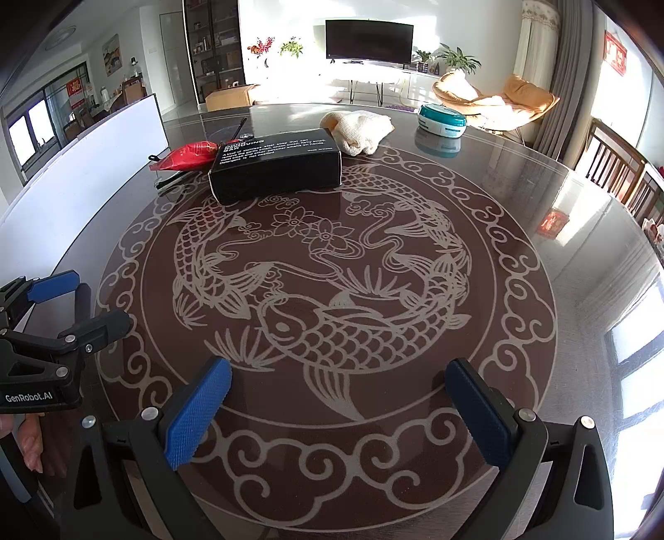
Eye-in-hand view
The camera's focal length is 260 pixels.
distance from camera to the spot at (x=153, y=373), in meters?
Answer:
0.11 meters.
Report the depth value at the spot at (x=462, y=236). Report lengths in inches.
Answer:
7 inches.
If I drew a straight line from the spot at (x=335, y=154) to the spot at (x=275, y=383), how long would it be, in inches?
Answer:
6 inches.
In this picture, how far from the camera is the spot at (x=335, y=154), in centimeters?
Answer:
17 centimeters.
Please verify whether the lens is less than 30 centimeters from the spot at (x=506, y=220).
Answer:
Yes.
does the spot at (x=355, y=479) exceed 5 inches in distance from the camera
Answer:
No.
